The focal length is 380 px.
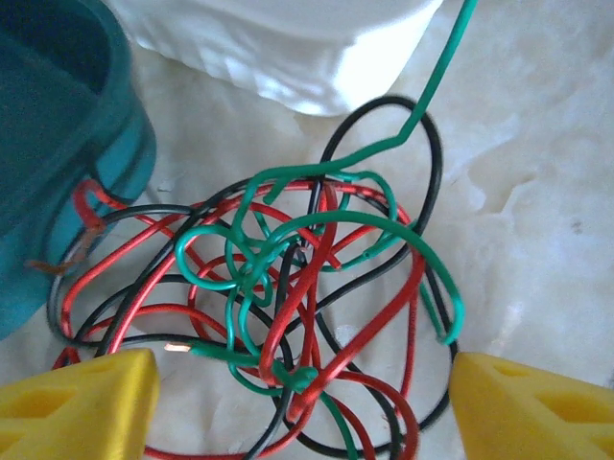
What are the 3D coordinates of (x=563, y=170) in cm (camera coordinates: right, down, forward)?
(13.2, -3.2, 18.7)

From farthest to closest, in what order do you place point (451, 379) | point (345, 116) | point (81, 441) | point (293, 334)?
1. point (345, 116)
2. point (293, 334)
3. point (451, 379)
4. point (81, 441)

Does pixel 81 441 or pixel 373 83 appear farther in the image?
pixel 373 83

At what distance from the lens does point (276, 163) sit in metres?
0.19

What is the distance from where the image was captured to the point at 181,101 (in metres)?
0.21

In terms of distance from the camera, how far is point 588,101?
200 millimetres

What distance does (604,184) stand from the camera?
0.18m

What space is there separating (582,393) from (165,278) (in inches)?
5.89

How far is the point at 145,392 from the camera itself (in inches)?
3.54

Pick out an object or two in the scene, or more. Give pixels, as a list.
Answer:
- cables (289, 278)

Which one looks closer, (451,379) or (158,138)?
(451,379)

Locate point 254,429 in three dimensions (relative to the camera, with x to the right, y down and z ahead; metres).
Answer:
(-0.019, 0.079, 0.151)

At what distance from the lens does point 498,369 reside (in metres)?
0.08

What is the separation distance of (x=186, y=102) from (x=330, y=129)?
0.08m

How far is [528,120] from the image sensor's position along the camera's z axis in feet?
0.65

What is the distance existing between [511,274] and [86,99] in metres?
0.23

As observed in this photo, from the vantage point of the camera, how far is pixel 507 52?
214 millimetres

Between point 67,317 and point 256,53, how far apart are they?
137 mm
